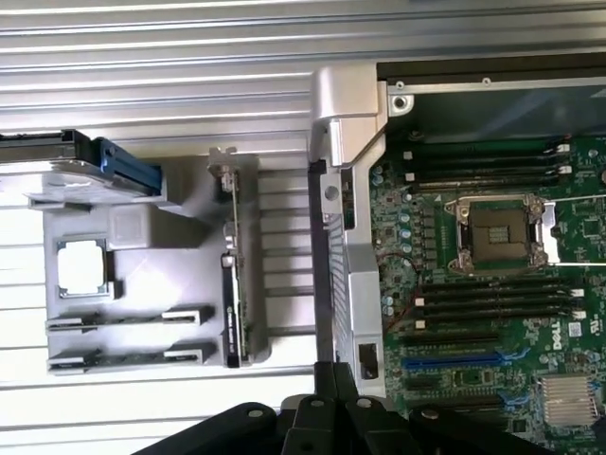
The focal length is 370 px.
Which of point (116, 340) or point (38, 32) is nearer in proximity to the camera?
point (116, 340)

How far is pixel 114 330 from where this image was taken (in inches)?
14.46

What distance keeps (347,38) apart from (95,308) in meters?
0.38

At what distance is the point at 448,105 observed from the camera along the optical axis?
247mm

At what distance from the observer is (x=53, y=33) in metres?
0.39

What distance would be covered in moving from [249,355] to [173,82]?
285 mm

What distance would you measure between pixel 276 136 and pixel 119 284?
216mm

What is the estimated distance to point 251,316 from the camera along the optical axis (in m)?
0.37

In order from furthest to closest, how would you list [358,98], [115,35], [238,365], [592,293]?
[115,35], [592,293], [238,365], [358,98]

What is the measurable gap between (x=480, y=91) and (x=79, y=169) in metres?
0.25

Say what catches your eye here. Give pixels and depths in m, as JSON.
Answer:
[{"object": "ram", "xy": [105, 324], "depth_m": 0.358}]

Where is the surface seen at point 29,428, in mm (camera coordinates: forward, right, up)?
(370, -273, -198)

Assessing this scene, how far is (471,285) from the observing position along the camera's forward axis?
35.6 cm

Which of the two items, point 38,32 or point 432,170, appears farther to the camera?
point 38,32

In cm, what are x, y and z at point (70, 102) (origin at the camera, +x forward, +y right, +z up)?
(38.6, -24.3, 13.5)

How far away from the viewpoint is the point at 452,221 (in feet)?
1.18

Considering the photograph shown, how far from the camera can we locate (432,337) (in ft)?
1.16

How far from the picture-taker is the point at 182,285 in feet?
1.21
